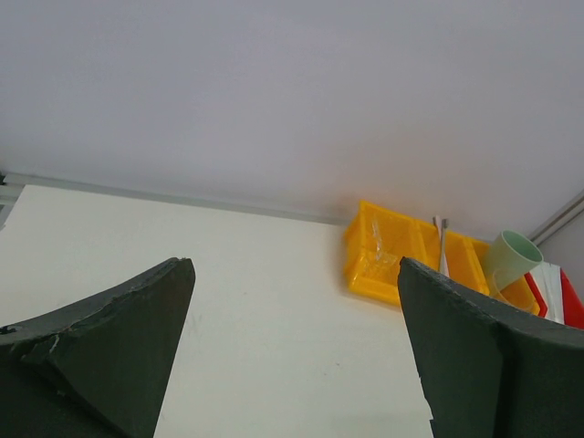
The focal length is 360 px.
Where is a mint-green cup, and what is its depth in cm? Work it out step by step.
Location: (512, 255)
Edge pixels: (493, 242), (519, 278)
Size in the image = √((519 − 493)² + (278 − 242)²) = 44 px
True size ≈ 7.9 cm
Depth = focal length × true size / size in the image = 360 × 7.9 / 44 = 64.6 cm
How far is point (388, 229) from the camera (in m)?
0.706
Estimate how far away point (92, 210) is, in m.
0.572
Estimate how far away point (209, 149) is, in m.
0.603
